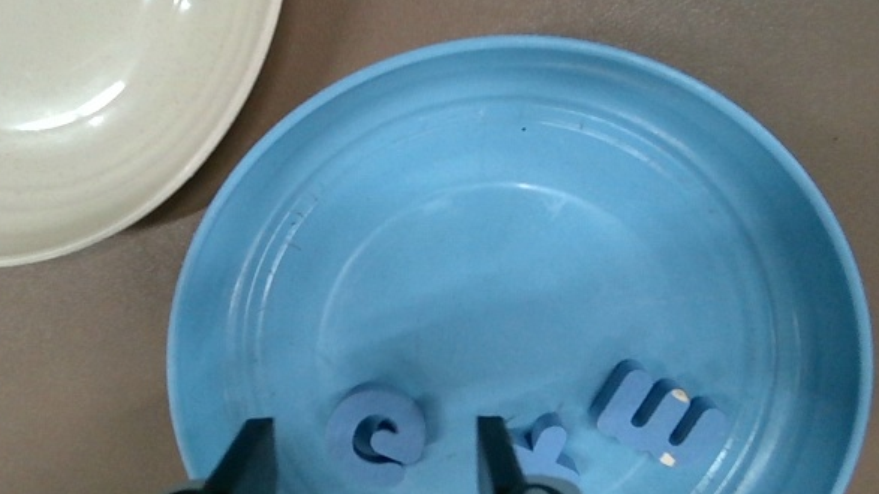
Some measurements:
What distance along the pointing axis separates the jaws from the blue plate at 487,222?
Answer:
2.2 centimetres
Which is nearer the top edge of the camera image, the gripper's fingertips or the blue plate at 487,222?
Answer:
the blue plate at 487,222
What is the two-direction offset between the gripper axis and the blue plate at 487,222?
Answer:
right 3.4 centimetres; up 6.1 centimetres
